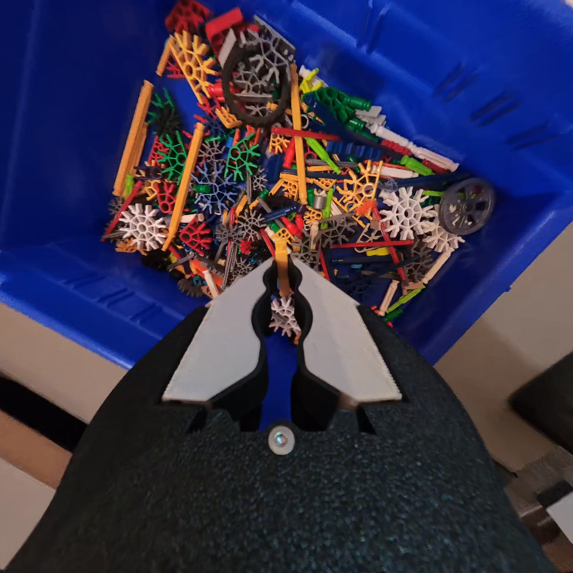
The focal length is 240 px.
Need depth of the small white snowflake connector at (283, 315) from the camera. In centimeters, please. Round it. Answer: 20 centimeters
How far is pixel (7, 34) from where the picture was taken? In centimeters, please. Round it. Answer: 11 centimeters
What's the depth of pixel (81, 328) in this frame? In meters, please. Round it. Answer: 0.13 meters
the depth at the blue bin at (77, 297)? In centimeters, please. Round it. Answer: 15 centimeters
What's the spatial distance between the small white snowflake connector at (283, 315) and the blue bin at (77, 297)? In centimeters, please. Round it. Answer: 14 centimeters
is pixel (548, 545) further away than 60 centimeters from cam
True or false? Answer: true
